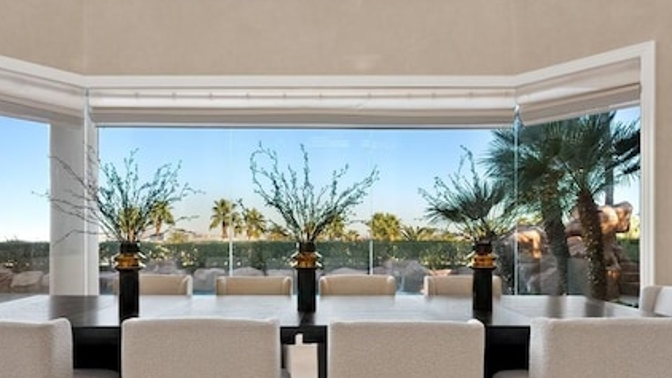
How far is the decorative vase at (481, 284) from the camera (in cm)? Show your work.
Edges: (483, 239), (483, 319)
Actual size ~ 40.6 cm
Size in the image = 319 - 239 = 80 px
Focal length ~ 630 px
Distance from the camera = focal length * actual size / size in the image = 630 * 40.6 / 80 = 319.7 cm
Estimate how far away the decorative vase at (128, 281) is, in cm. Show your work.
Edges: (128, 240), (128, 319)
Actual size ~ 38.5 cm
Size in the image = 319 - 240 = 79 px
Distance from the camera = focal length * actual size / size in the image = 630 * 38.5 / 79 = 307.0 cm
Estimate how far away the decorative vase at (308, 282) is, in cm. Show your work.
Edges: (305, 241), (309, 315)
Actual size ~ 37.8 cm
Size in the image = sqrt((309 - 305)**2 + (315 - 241)**2) = 74 px
Distance from the camera = focal length * actual size / size in the image = 630 * 37.8 / 74 = 321.8 cm
